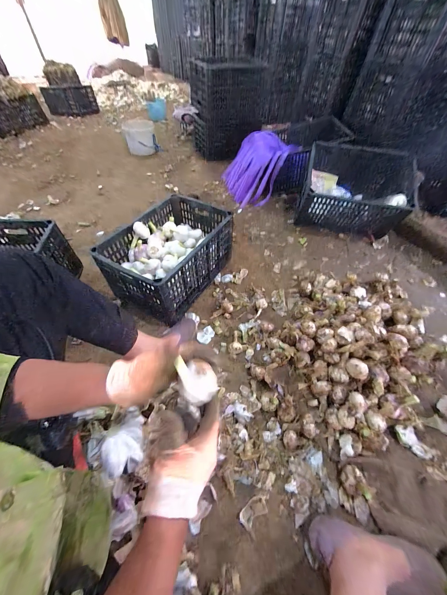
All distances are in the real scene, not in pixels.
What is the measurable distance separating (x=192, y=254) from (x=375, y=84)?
1.347 meters

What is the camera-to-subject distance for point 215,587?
412 mm

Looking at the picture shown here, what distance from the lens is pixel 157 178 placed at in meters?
1.506

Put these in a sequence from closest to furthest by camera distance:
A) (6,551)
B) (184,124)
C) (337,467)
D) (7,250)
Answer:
(6,551) → (337,467) → (7,250) → (184,124)

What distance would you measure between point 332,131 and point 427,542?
150.2 centimetres

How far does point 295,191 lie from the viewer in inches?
50.80

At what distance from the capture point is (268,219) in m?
1.155

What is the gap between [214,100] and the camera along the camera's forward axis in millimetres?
1447

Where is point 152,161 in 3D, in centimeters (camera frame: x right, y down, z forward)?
(-54.5, -104.8, 165.1)

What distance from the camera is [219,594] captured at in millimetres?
406

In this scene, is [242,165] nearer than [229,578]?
No

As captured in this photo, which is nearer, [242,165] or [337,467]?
[337,467]

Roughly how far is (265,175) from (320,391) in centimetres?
111.4

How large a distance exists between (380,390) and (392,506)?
24.2 cm

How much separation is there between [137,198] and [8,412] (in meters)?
1.340

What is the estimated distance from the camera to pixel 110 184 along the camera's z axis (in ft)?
4.626

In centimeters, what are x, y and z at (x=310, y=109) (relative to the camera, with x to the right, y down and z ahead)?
(60.1, -129.5, 147.4)

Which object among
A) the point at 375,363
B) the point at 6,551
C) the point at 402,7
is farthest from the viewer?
the point at 402,7

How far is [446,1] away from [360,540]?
1.712 m

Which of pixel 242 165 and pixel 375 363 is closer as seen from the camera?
pixel 375 363

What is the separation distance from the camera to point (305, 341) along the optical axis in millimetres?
662

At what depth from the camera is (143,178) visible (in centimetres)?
155.0

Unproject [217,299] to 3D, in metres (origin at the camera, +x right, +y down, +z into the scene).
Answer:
(-0.025, 0.009, 0.851)
